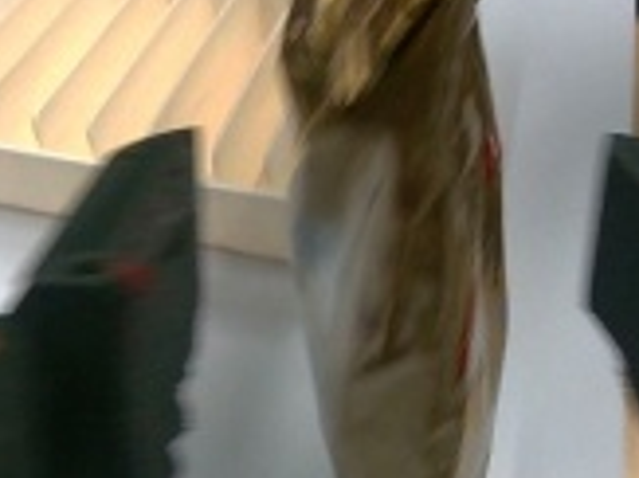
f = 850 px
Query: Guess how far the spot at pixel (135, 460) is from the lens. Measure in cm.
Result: About 8.0 cm from the camera.
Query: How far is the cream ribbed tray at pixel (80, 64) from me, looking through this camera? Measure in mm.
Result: It's about 354 mm away.
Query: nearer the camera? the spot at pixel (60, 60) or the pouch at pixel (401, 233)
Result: I'd say the pouch at pixel (401, 233).
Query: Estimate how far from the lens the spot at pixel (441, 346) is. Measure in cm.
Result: That's 12.4 cm.
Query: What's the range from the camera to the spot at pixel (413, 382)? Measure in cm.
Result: 12.5 cm.
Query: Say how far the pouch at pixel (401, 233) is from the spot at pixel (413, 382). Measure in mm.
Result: It comes to 25 mm.
